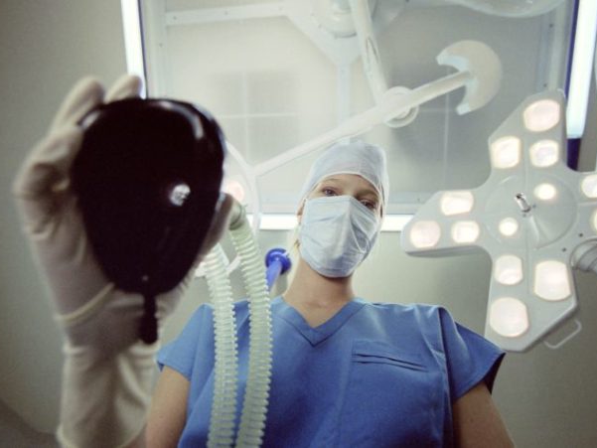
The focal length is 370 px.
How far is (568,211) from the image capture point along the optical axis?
79 cm

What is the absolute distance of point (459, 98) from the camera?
112cm

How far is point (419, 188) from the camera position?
1.20m

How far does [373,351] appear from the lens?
0.79m

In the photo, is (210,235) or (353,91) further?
(353,91)

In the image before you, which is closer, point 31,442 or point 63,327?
point 63,327

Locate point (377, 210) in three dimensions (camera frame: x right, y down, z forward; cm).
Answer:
(21, -4, 98)

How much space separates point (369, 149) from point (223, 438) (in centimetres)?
75

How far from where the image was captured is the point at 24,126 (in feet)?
3.82

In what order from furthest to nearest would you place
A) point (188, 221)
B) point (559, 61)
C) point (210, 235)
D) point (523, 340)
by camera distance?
point (559, 61)
point (523, 340)
point (210, 235)
point (188, 221)

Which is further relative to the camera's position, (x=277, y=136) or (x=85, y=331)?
(x=277, y=136)

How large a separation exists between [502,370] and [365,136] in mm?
820

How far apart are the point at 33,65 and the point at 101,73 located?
0.20 m

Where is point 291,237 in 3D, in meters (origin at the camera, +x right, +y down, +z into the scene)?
(-0.02, 0.05, 1.24)

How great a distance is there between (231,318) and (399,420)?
366 mm

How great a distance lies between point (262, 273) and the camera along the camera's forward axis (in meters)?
0.63

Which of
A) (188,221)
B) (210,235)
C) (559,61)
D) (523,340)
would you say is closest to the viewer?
(188,221)

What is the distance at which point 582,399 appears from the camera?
108 cm

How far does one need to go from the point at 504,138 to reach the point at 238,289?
883mm

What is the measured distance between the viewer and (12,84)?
115 centimetres

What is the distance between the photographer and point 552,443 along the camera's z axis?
1.09 metres

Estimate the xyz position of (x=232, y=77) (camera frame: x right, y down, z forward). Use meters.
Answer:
(-0.21, -0.47, 1.22)

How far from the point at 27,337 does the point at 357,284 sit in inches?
42.7
